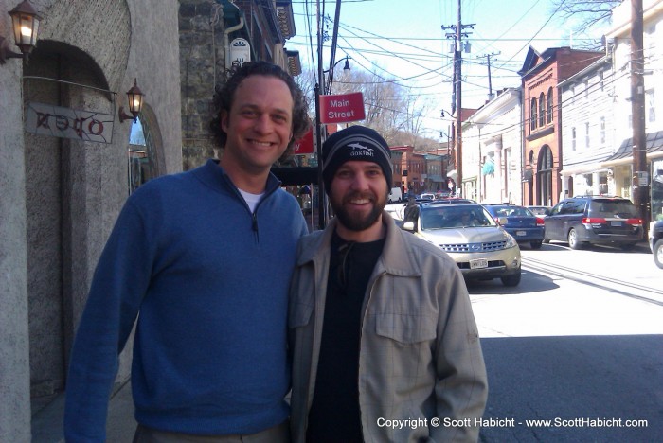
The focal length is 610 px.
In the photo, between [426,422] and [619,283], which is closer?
[426,422]

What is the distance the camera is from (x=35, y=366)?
17.3ft

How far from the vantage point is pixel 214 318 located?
6.78 feet

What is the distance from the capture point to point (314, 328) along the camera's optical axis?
2.18 meters

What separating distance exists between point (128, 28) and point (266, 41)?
16081mm

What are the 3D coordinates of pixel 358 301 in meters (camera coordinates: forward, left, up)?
(2.20, -0.10, -0.29)

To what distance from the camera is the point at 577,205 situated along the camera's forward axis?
20656mm

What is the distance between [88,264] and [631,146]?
86.2 ft

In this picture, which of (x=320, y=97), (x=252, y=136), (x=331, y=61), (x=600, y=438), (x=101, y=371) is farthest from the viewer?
(x=331, y=61)

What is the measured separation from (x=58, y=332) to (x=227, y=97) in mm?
3821

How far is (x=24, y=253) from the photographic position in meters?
3.85

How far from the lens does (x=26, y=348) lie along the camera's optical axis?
150 inches

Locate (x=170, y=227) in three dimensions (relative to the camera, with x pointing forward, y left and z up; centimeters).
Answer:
(208, 55, -2)

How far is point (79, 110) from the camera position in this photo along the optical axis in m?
5.06

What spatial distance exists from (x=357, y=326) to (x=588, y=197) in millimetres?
20111

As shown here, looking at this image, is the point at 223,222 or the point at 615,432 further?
the point at 615,432

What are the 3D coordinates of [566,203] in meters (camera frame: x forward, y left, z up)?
(21.59, -8.39, 0.62)

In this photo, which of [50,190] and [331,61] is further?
[331,61]

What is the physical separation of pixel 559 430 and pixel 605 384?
50.6 inches

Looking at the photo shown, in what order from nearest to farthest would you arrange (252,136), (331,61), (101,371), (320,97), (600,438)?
(101,371) < (252,136) < (600,438) < (320,97) < (331,61)

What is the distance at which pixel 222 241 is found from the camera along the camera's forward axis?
212cm

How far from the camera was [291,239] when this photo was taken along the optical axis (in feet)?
7.79

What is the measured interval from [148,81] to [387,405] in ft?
19.1
